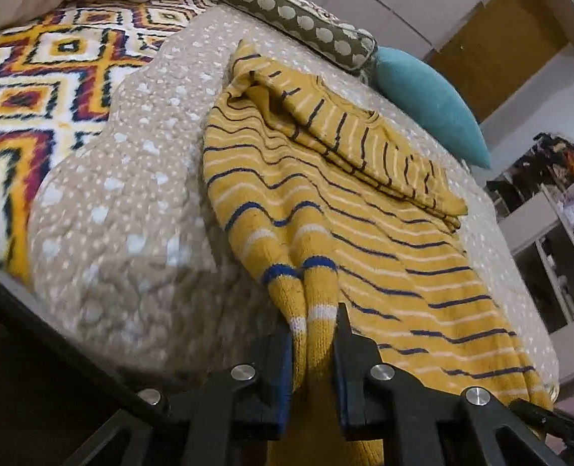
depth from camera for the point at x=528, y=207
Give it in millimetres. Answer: Roughly 1611 mm.
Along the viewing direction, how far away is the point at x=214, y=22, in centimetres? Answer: I'd say 48.3 cm.
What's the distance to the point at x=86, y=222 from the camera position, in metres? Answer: That's 0.163 m.
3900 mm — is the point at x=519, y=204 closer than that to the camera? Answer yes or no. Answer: Yes.
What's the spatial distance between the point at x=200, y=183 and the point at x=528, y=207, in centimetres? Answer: It comes to 217.9 cm.
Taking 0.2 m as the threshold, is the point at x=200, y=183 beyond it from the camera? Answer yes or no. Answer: Yes.
